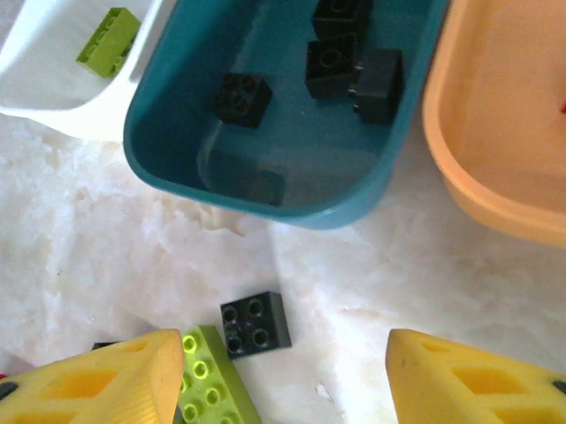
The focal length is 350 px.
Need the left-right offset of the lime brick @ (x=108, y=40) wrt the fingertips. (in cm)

16 cm to the left

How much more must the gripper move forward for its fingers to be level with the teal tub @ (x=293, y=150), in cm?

16 cm

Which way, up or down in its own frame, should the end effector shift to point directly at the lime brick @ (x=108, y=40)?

up

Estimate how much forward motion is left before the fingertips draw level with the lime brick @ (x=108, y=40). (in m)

0.28 m

